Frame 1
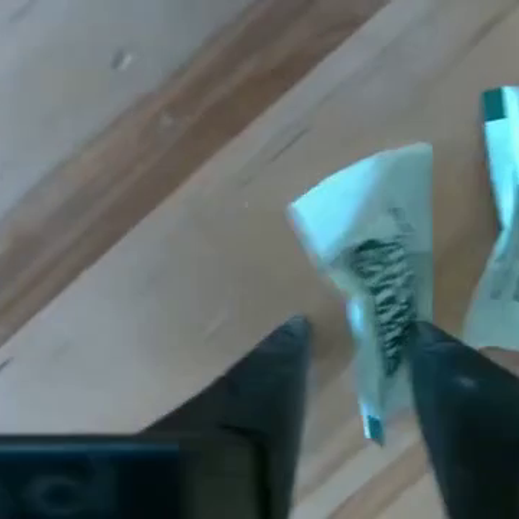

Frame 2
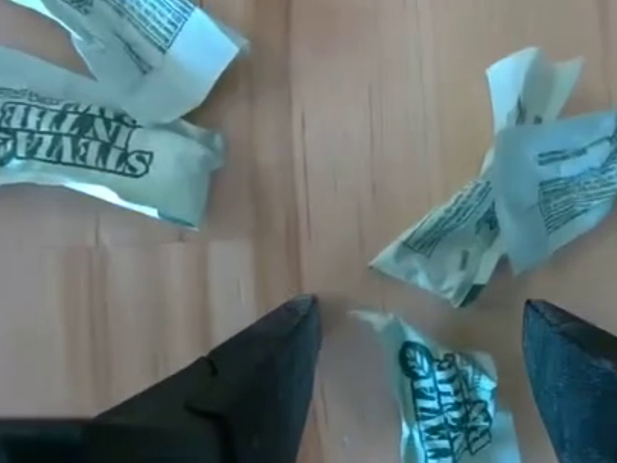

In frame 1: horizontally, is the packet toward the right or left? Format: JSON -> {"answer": "right"}
